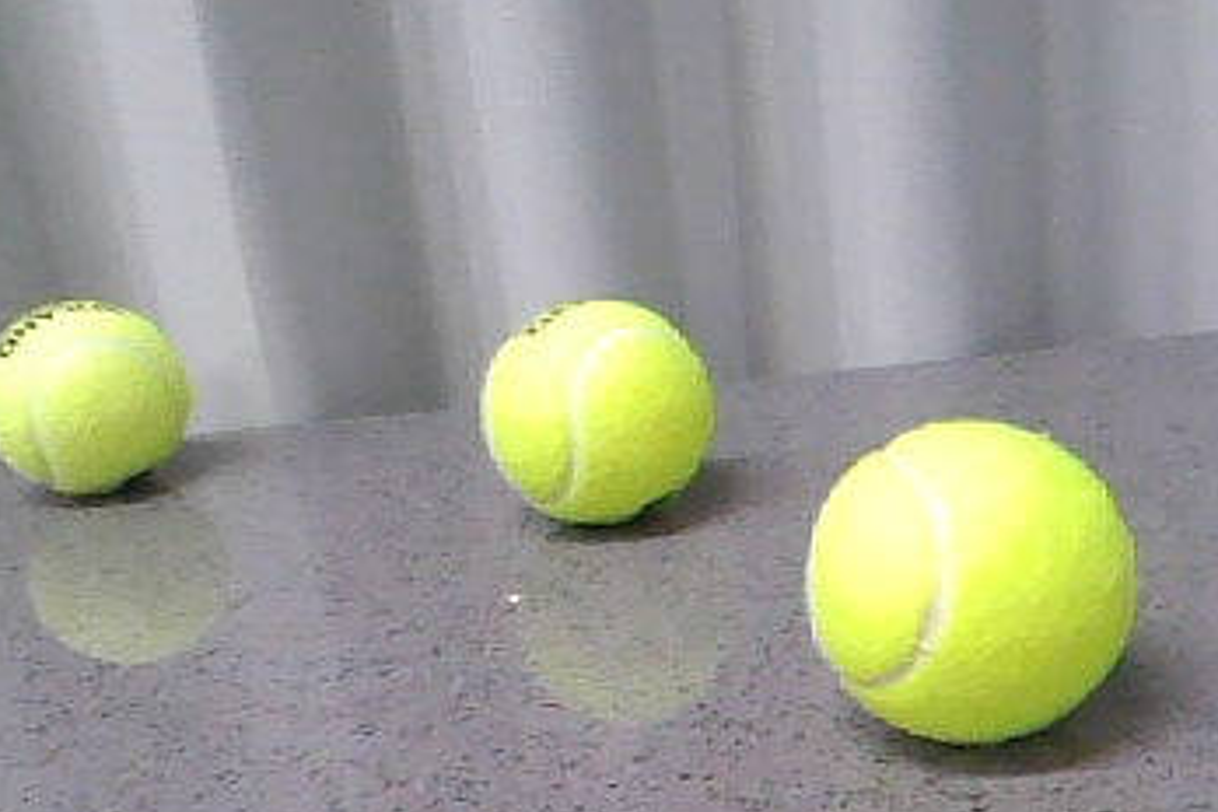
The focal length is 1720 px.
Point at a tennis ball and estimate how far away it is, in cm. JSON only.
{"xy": [974, 547], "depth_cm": 32.7}
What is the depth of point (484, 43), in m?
0.626
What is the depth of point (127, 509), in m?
0.581
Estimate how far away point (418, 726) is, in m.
0.396
